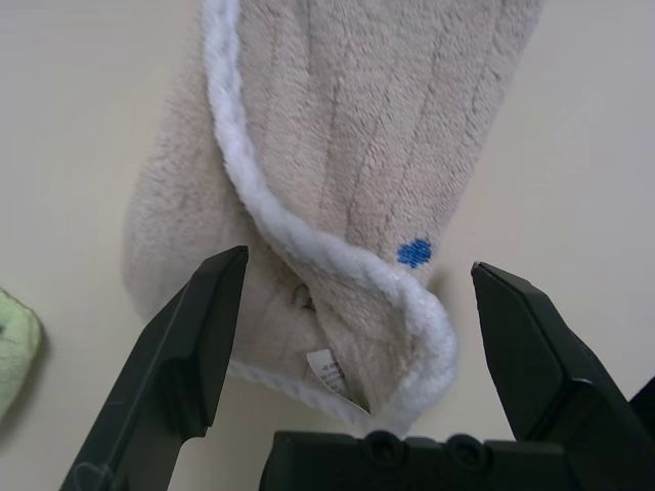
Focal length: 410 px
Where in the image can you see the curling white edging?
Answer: (308, 247)
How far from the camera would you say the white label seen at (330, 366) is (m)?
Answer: approximately 0.170m
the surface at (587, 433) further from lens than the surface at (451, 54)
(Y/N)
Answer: N
